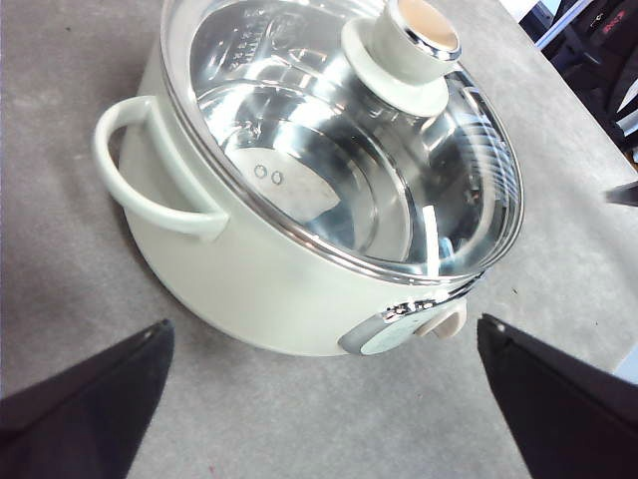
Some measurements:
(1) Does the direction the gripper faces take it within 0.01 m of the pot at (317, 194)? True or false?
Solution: False
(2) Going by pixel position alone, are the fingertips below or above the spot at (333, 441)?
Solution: Above
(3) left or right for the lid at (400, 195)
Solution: right
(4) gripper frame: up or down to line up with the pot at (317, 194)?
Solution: down
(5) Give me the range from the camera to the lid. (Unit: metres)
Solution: 0.368
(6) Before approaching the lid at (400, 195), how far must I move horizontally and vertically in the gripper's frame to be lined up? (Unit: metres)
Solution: 0.060 to the right, 0.023 down
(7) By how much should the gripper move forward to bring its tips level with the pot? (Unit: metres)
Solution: 0.265
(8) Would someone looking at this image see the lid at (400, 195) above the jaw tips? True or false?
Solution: True
